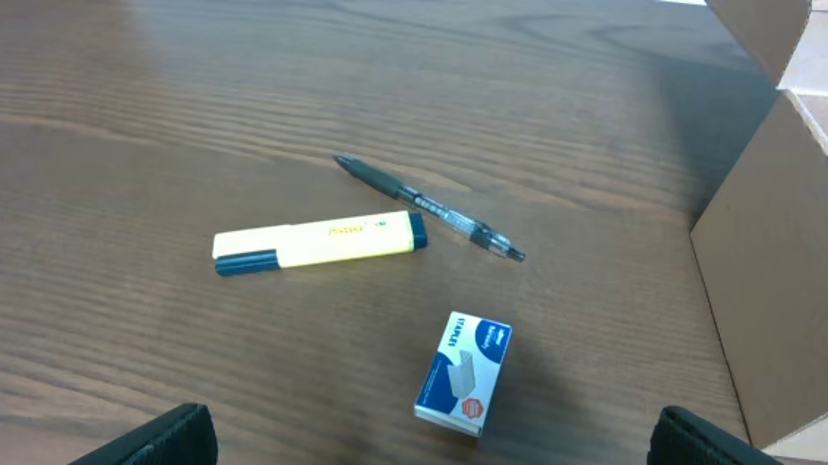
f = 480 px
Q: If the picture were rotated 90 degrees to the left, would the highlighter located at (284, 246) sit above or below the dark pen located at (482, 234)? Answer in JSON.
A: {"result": "below"}
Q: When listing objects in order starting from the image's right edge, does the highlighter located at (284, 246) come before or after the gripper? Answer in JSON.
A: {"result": "after"}
